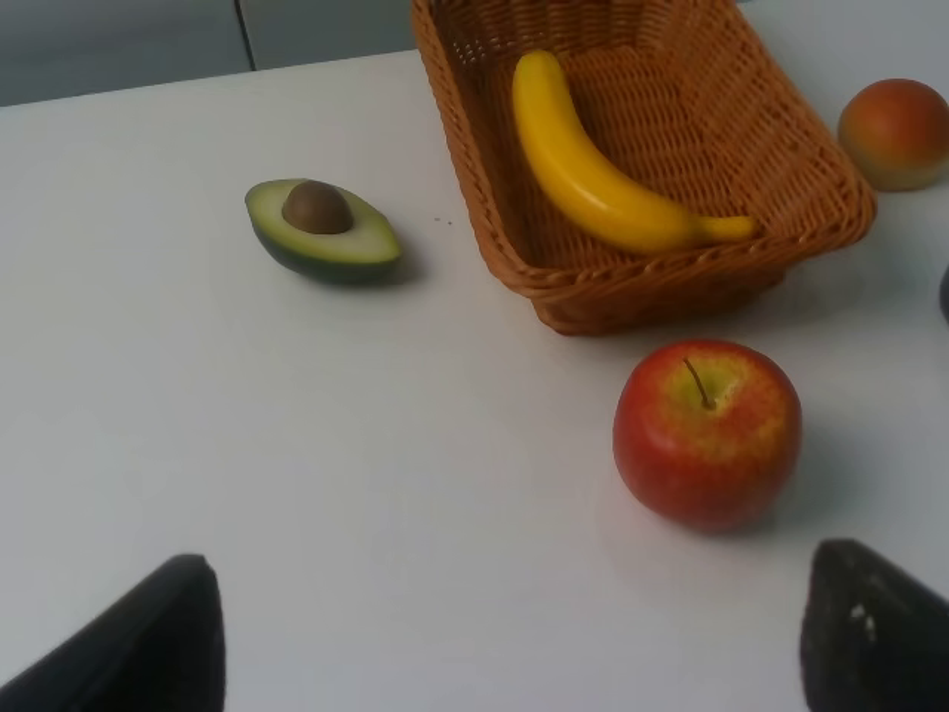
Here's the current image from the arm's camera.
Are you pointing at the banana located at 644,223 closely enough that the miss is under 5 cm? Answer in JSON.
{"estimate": false}

